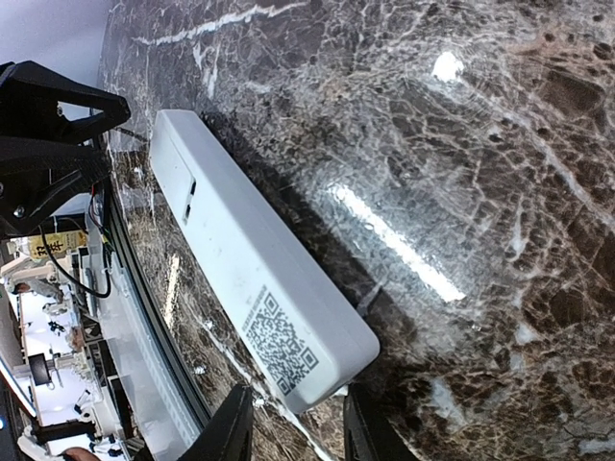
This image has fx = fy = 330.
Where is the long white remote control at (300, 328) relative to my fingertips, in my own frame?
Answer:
0.0 centimetres right, 2.7 centimetres up and 0.3 centimetres forward in the hand's frame.
